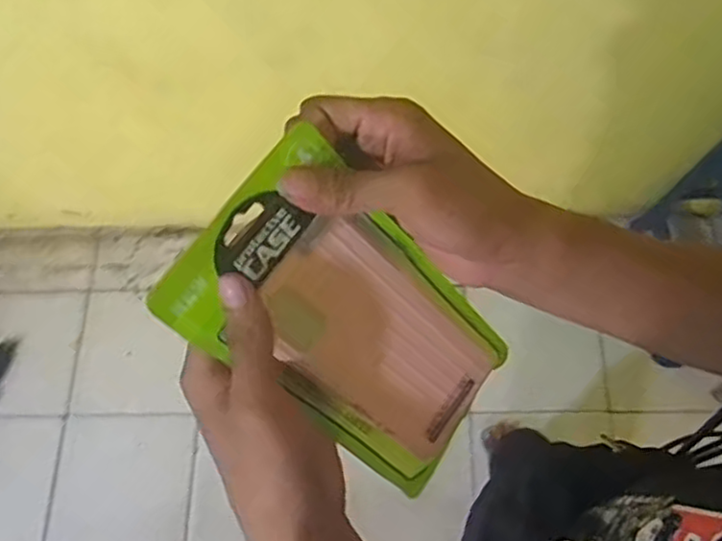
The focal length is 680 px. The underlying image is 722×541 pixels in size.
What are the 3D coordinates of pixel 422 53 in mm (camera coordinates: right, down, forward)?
(109, -381, 1195)

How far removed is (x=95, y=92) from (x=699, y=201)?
1.334 metres

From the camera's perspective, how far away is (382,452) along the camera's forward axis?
15.49 inches

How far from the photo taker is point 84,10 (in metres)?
1.122

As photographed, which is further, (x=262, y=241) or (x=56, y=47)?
(x=56, y=47)

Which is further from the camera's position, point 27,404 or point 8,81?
point 27,404

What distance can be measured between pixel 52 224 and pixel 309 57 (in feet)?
2.988

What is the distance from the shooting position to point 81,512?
1.445m

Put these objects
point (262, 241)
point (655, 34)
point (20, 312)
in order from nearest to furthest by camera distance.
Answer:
point (262, 241)
point (655, 34)
point (20, 312)

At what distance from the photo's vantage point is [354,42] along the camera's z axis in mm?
1175

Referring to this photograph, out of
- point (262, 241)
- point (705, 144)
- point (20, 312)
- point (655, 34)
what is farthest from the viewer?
point (20, 312)

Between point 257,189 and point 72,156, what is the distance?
51.68 inches

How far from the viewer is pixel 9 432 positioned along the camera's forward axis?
1539mm

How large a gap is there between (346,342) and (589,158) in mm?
1192

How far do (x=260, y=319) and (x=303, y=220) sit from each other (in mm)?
58

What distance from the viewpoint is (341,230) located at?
343 millimetres

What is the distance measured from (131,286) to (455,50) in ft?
3.199

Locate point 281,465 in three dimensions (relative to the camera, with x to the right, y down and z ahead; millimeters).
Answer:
(-34, 85, 301)

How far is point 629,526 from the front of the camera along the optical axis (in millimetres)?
404

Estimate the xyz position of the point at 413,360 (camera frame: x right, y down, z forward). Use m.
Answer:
(0.030, 0.051, 0.387)

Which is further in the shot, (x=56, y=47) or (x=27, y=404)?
(x=27, y=404)

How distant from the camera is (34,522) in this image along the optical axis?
144.1 cm

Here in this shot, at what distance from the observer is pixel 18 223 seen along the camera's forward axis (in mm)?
1755
